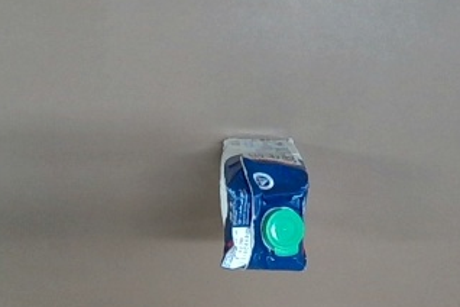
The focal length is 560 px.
A gripper closing on the green cap needs an opening of about 3 centimeters.
The estimated depth of the green cap from the camera is 42 centimeters.
